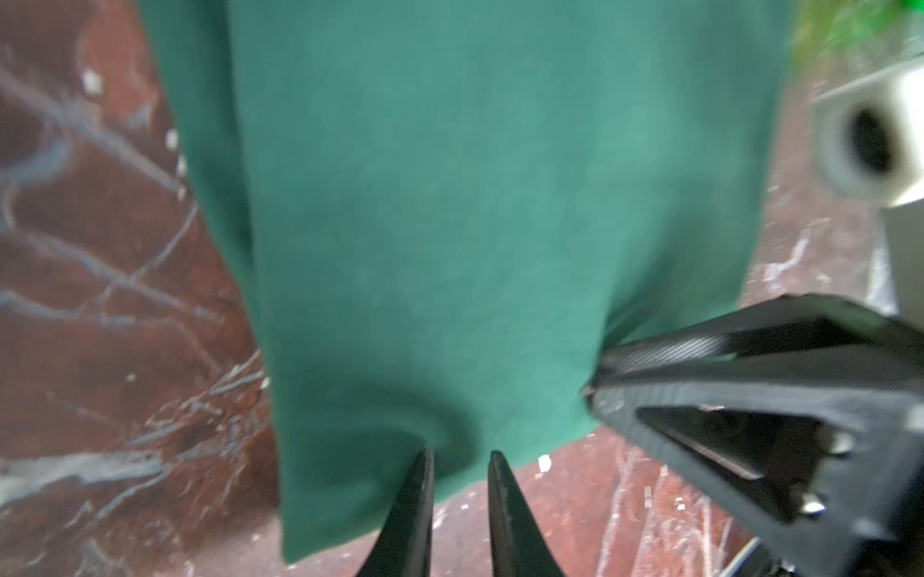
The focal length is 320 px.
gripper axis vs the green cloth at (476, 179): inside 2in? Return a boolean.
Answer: False
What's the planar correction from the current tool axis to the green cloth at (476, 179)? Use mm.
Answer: You'd move 6mm to the right and 73mm up.
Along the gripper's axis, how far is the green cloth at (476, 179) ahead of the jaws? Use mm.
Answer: 30mm or so.
